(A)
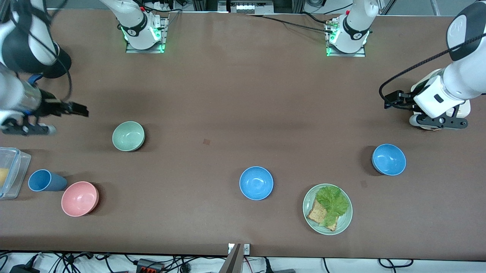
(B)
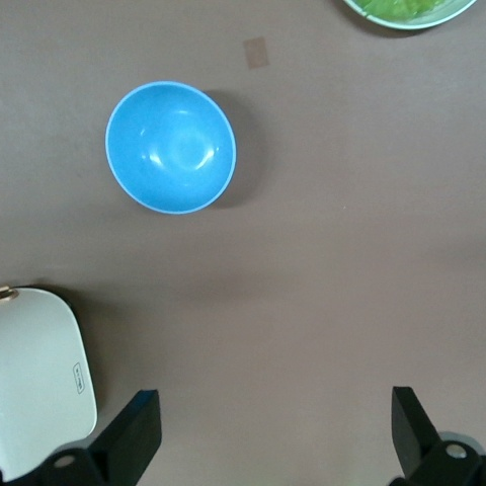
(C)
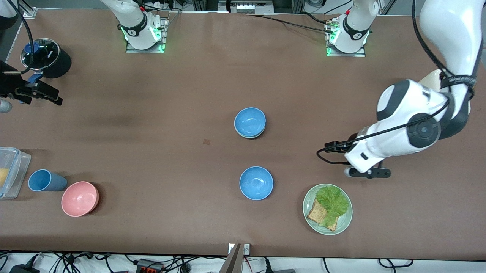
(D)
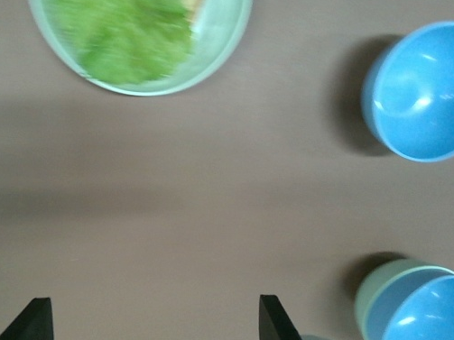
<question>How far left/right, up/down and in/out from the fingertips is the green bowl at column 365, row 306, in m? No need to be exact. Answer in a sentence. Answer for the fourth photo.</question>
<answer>For the tool tip to get to the green bowl at column 365, row 306, move it 0.22m to the right, 0.11m down and 0.23m forward.</answer>
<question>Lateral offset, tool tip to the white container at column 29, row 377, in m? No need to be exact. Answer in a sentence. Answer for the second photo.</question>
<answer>Measured sideways from the fingers, the position of the white container at column 29, row 377 is 0.28m to the left.</answer>
